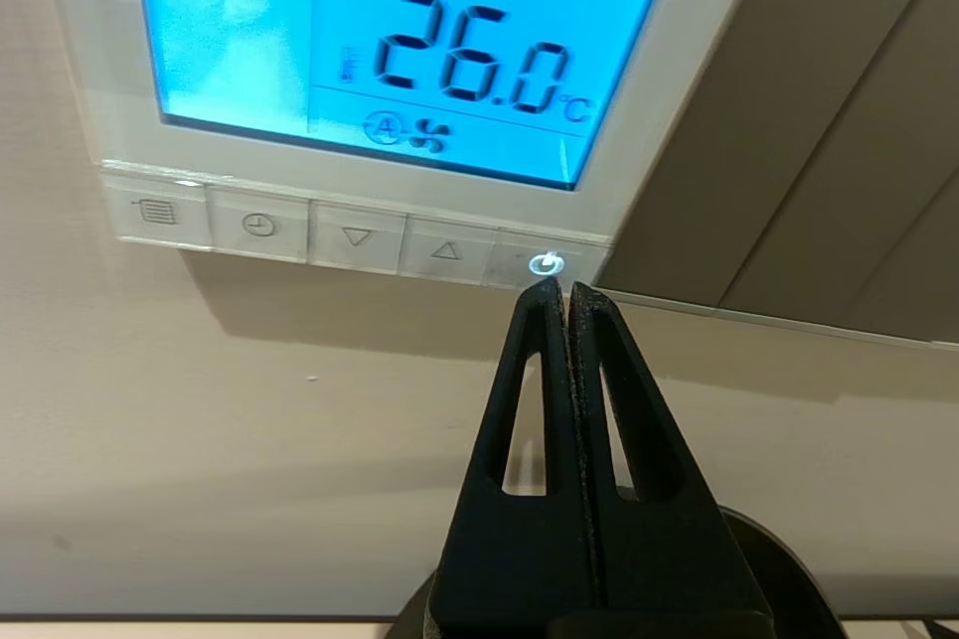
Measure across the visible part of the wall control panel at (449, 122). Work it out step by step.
Actual span ≈ 8.8 cm
Endpoints: (85, 122), (675, 122)
Apparent span = 675 - 85 = 590 px
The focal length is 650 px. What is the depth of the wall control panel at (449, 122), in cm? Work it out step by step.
Distance from the camera = focal length × actual span / apparent span = 650 × 8.8 / 590 = 9.7 cm
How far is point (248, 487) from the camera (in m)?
0.209
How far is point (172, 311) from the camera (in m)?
0.147
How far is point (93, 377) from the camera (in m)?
0.162
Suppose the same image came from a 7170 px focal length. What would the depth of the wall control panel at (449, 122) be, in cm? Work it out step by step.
Distance from the camera = focal length × actual span / apparent span = 7170 × 8.8 / 590 = 106.9 cm
